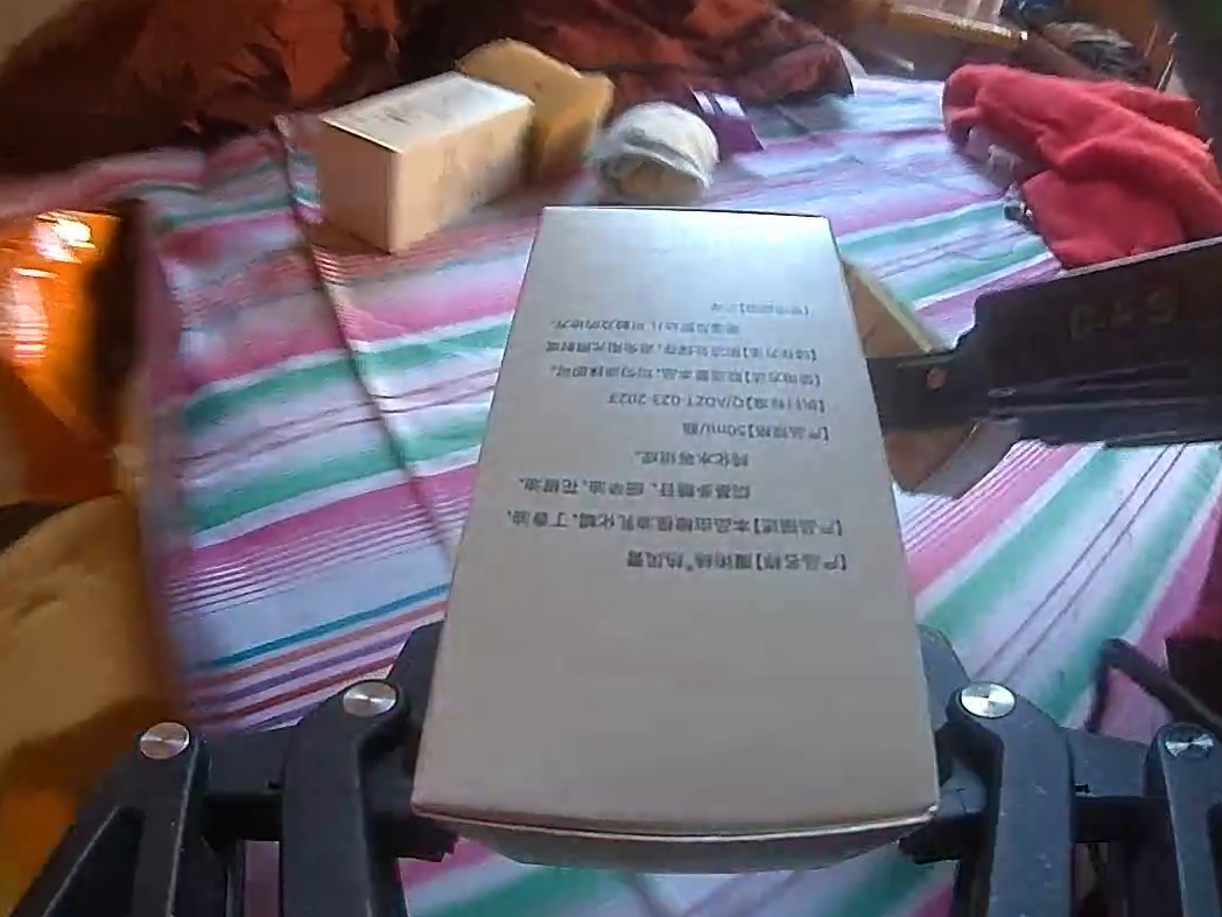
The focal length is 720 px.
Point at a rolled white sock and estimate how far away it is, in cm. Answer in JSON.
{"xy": [657, 145], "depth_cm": 34.5}
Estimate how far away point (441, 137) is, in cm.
28.4
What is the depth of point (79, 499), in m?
0.145
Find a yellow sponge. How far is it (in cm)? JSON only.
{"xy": [552, 97], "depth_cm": 35.2}
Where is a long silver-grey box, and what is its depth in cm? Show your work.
Location: (679, 524)
Edges: (462, 534), (904, 550)
Span in pixels = √((904 - 462)² + (550 - 534)²) = 442 px
Physical span ≈ 5.4 cm
Depth = focal length × physical span / span in pixels = 720 × 5.4 / 442 = 8.8 cm
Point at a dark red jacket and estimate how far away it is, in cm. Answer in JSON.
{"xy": [413, 12], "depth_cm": 41.1}
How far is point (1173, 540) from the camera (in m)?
0.245
